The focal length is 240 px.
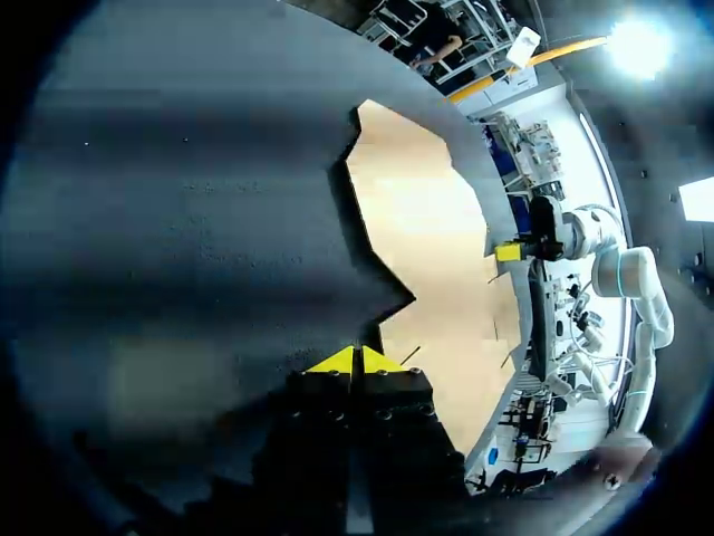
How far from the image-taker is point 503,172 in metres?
3.468

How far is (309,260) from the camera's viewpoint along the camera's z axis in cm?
12.0

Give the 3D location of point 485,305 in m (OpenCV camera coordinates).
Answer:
(0.165, 0.056, 0.272)

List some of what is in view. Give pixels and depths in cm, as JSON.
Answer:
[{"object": "cardboard", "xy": [435, 246], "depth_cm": 20.6}]

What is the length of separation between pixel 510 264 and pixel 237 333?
517mm

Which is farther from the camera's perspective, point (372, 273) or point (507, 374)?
point (507, 374)

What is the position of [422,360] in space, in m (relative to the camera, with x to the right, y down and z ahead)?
(0.047, 0.073, 0.160)

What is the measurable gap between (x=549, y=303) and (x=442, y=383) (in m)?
1.741

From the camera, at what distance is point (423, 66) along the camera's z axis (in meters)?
2.171

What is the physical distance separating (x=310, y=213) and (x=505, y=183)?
4544 millimetres

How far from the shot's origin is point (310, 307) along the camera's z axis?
115 mm

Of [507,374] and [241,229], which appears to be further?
[507,374]

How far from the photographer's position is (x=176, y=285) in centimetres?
7.4

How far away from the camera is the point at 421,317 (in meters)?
0.169

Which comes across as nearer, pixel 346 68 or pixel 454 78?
pixel 346 68

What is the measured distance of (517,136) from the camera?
316.3 cm

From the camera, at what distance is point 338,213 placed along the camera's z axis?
5.52 inches

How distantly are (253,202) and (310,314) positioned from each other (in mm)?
62
